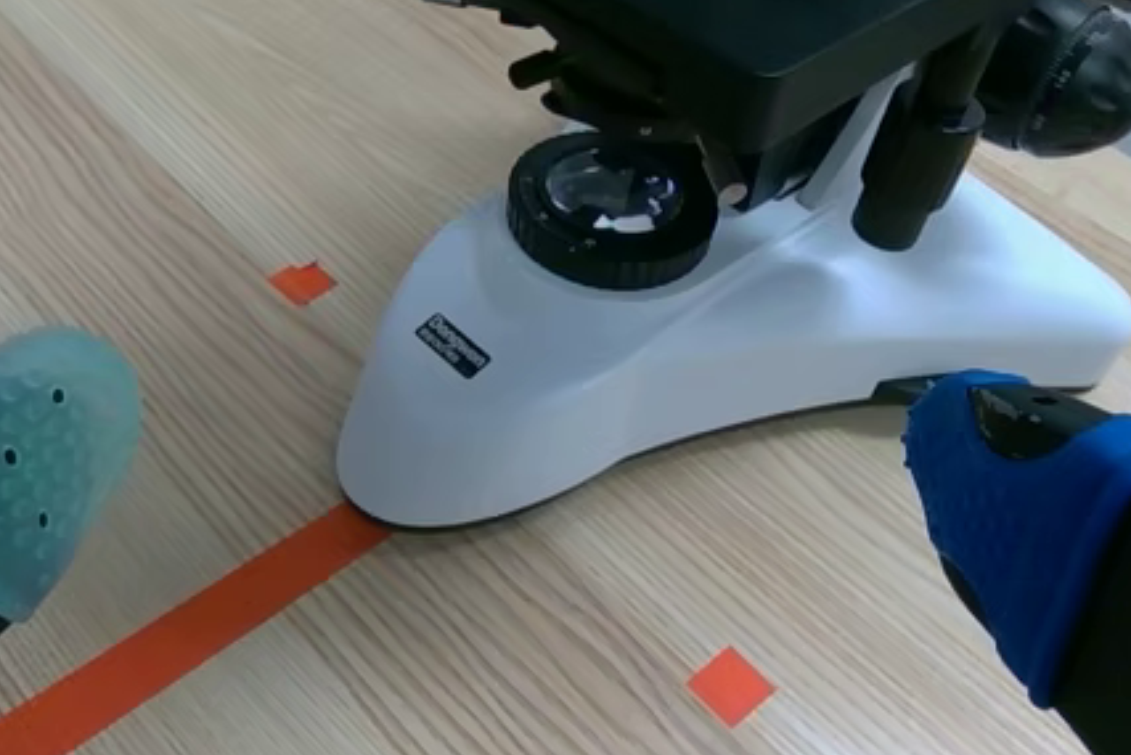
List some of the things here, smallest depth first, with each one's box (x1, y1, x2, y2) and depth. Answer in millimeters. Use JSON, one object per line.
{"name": "orange tape square", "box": [689, 646, 776, 729], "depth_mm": 303}
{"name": "orange tape strip", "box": [270, 262, 334, 305], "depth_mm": 385}

